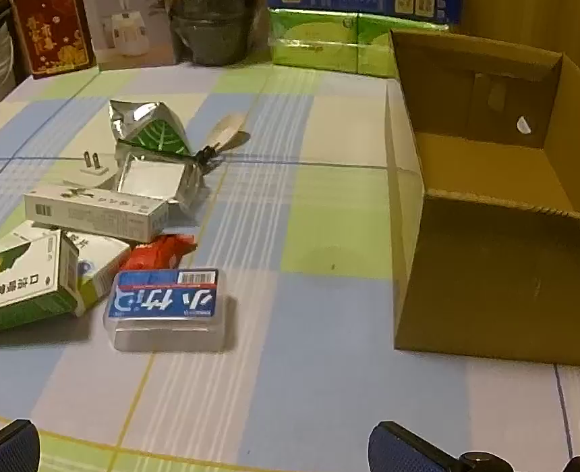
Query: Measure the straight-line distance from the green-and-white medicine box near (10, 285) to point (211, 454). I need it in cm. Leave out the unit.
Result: 18.9
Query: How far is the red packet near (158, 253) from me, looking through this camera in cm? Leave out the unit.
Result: 39.3
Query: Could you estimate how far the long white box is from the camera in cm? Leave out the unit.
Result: 39.5
